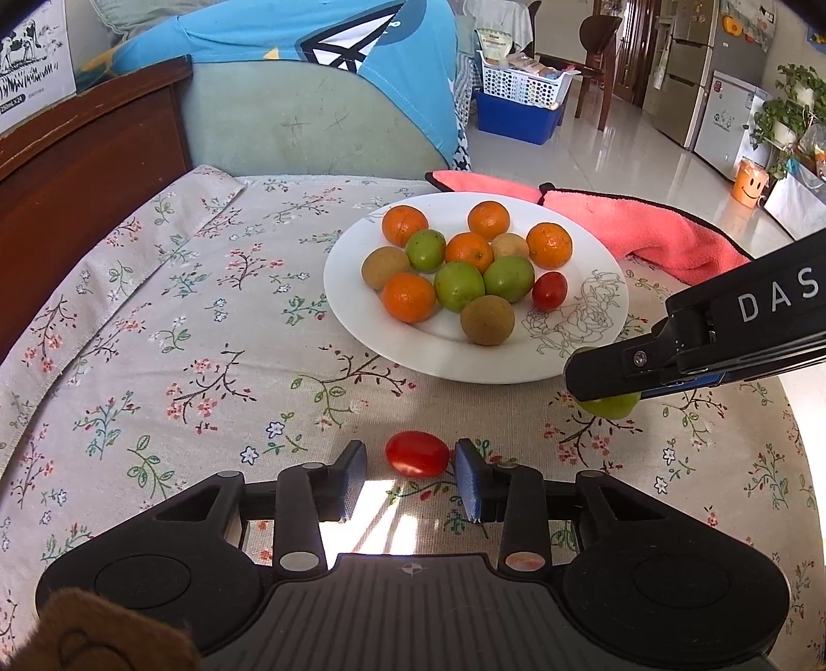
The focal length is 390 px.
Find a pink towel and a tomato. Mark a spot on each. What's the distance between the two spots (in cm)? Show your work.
Pink towel: at (675, 241), depth ≈ 26.6 cm
Tomato: at (414, 452), depth ≈ 15.8 cm
Gap in the image plane ≈ 26.5 cm
Depth gap = 26.6 − 15.8 = 10.8 cm
Distance = √(gap in the image plane² + depth gap²) = √(26.5² + 10.8²) = 28.6 cm
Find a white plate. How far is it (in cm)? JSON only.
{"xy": [537, 350], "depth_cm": 20.2}
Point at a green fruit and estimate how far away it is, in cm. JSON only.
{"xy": [509, 278], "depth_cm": 22.1}
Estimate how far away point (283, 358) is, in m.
0.209
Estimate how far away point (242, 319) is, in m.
0.231
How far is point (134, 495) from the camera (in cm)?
14.8
